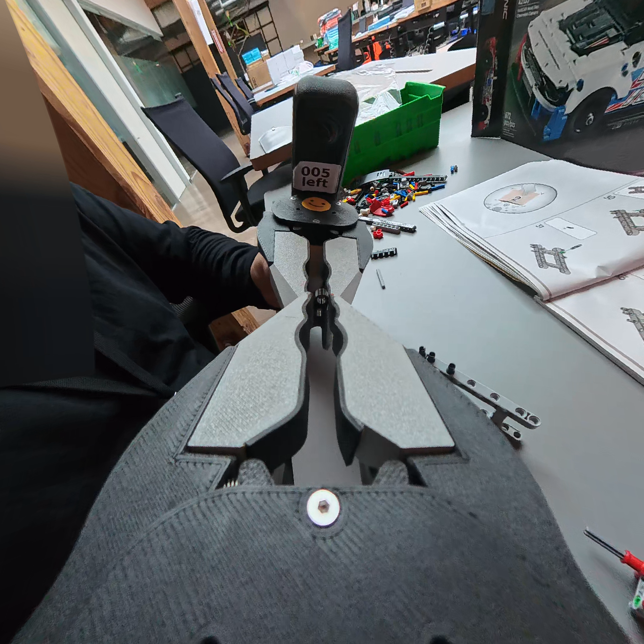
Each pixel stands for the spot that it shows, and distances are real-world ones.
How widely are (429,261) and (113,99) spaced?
5080 millimetres

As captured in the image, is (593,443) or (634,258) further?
(634,258)

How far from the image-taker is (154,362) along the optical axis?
310 millimetres

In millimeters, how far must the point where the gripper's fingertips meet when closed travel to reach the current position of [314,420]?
159

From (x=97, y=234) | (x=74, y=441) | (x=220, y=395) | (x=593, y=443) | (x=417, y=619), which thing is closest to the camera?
(x=417, y=619)

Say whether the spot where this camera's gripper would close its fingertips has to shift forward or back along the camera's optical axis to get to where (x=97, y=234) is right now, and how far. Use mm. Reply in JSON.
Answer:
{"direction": "forward", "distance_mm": 163}

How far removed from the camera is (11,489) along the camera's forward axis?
0.177 metres

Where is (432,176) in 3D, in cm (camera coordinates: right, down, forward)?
(20.4, -26.9, 49.9)

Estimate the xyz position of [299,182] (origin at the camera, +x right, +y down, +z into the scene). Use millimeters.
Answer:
(-20, -123, 238)

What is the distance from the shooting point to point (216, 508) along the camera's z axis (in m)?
0.049

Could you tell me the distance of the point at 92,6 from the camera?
359.5 centimetres

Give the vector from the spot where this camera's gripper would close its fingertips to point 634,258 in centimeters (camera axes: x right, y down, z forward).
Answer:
(29.3, -4.6, 10.1)

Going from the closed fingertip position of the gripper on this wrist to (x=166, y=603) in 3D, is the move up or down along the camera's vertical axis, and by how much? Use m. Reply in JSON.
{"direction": "down", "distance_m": 0.055}

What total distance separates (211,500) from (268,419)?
2.2cm

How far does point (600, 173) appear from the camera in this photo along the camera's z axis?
359 millimetres

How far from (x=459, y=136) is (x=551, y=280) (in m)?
0.513

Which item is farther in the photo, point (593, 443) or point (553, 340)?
point (553, 340)

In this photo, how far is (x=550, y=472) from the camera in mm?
184

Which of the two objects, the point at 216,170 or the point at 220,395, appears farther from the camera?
the point at 216,170

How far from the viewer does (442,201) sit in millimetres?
447

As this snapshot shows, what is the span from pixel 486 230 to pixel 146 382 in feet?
1.463

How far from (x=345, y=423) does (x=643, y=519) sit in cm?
21.9

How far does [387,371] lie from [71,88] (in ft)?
3.666

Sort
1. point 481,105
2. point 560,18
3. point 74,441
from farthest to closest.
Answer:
1. point 481,105
2. point 560,18
3. point 74,441

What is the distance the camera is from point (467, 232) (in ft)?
1.209

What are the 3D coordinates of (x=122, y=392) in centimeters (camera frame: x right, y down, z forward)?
(-18.6, 6.6, 25.2)

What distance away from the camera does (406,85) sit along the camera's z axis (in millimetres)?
674
